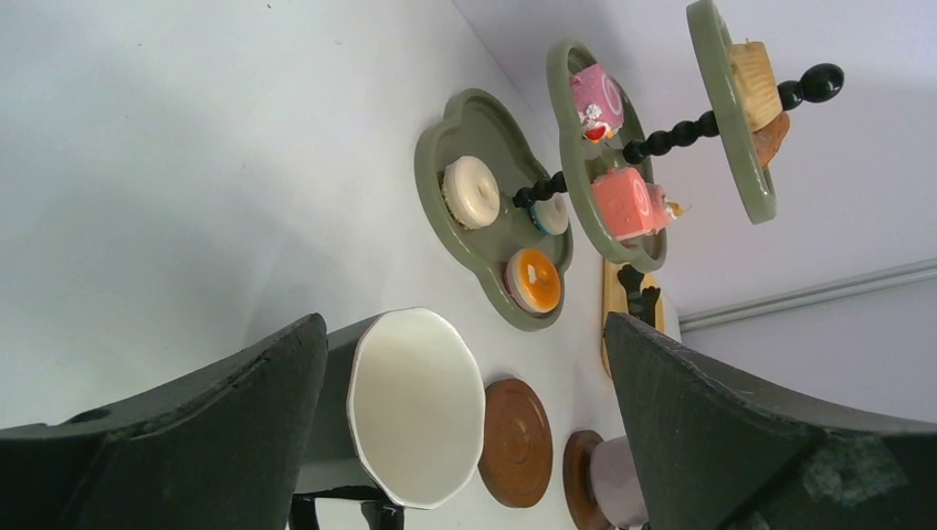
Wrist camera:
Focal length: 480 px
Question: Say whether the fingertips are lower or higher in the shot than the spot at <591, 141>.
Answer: lower

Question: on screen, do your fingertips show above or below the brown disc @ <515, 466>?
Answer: above

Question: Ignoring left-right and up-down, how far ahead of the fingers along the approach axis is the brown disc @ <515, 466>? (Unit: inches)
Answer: 1.8 in

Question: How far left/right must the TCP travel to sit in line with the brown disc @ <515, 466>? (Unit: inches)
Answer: right by 1.6 in

